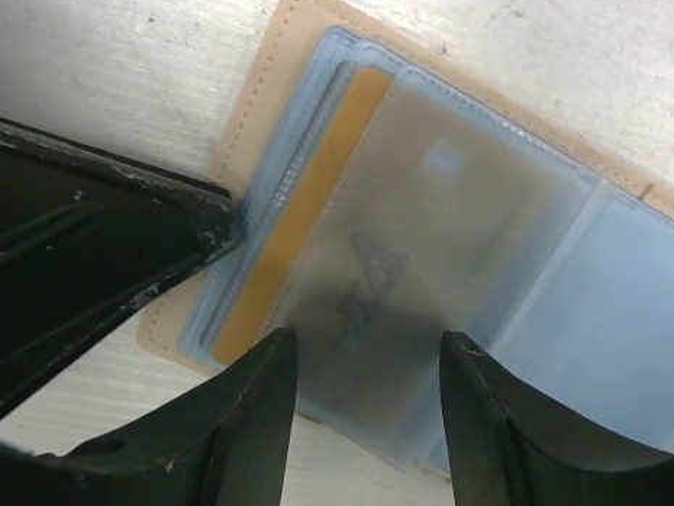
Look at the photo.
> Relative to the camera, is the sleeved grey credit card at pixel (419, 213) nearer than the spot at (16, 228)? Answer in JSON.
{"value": false}
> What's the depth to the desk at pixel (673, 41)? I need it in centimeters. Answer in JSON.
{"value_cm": 13.8}
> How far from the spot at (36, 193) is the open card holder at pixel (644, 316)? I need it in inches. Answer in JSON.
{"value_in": 6.1}
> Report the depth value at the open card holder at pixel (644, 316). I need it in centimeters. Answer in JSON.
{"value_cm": 15.8}
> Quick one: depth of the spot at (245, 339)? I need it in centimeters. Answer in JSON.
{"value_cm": 16.1}
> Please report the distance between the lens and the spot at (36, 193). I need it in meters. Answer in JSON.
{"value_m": 0.111}
